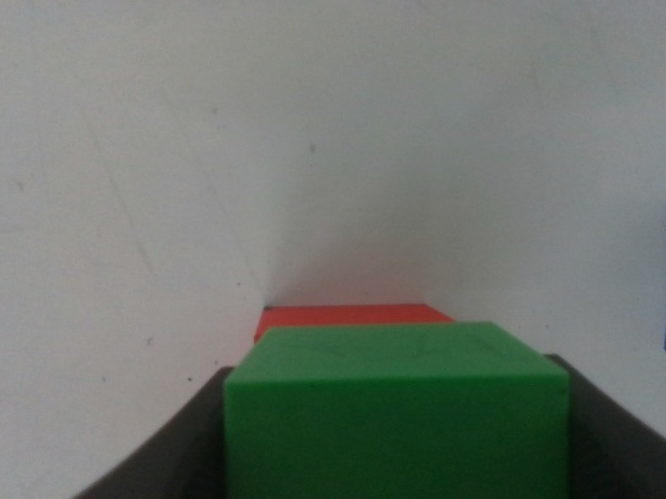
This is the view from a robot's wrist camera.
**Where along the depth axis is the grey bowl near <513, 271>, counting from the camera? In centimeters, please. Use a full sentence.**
No grey bowl in view, so I can't say.

**How far would I have to move to get from point <515, 114> to point <600, 352> in a straight line? In centimeters, please. Use a full sentence.**
The real-world distance between point <515, 114> and point <600, 352> is approximately 7.9 centimeters.

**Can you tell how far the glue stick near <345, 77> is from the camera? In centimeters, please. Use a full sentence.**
There isn't a glue stick in this view.

**Point to the green cube, then give the depth in centimeters.**
<396, 408>, 8.9 centimeters

